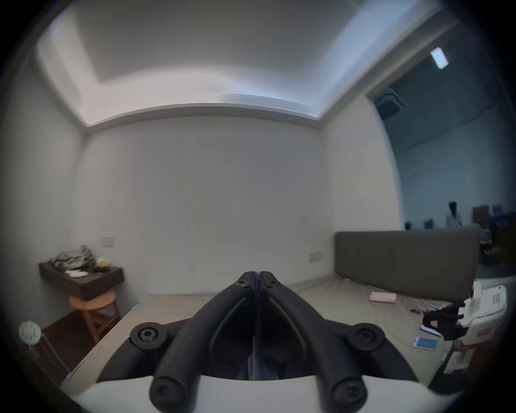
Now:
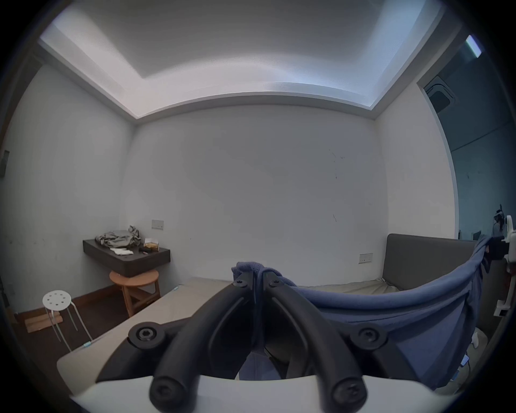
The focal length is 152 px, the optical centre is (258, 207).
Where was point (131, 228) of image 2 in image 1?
[83, 248]
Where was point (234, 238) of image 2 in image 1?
[185, 251]
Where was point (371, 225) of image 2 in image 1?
[318, 228]
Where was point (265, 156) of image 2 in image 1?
[212, 167]
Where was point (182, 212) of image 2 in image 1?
[132, 227]
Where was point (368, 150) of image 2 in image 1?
[313, 158]
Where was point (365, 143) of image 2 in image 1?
[311, 152]
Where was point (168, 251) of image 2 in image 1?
[120, 269]
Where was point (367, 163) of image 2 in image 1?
[312, 171]
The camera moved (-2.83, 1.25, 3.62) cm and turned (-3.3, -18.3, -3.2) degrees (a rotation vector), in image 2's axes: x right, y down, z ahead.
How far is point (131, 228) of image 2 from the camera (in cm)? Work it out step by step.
Same point in image 1: (83, 248)
Lens distortion: too large to triangulate
Depth by eye ≈ 137.4 cm
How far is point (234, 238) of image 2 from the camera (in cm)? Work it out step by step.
Same point in image 1: (185, 251)
Lens distortion: too large to triangulate
Depth by eye ≈ 136.6 cm
